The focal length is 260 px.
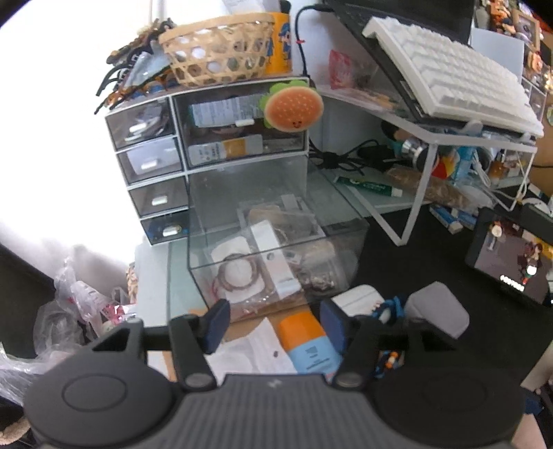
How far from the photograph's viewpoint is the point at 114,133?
21.0 centimetres

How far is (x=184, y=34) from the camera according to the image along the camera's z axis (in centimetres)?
15.3

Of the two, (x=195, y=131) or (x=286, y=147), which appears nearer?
(x=195, y=131)

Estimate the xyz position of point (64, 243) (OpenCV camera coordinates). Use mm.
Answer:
(-470, 1, 425)

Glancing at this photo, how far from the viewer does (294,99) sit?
21.5cm

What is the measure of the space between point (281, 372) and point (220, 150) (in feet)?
0.746

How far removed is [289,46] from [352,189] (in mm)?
238

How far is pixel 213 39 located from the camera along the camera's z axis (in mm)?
162

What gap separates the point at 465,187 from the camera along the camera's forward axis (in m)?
0.378

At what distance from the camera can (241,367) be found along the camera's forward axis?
191mm

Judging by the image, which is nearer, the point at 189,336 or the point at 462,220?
the point at 189,336

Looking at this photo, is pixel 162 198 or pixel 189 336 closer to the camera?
pixel 189 336

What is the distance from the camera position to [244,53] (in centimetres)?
18.3

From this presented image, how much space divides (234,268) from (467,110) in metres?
0.262

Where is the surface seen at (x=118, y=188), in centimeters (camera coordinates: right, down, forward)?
(-28.3, -10.0, 39.2)

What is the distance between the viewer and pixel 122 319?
0.375 m

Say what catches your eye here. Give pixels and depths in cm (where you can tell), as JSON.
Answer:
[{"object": "bead ring", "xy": [238, 276]}, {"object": "orange-and-blue tube", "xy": [308, 342], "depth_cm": 19.0}, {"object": "pale card packet", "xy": [273, 256], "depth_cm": 18.0}]

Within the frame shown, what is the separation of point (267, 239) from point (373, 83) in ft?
0.970
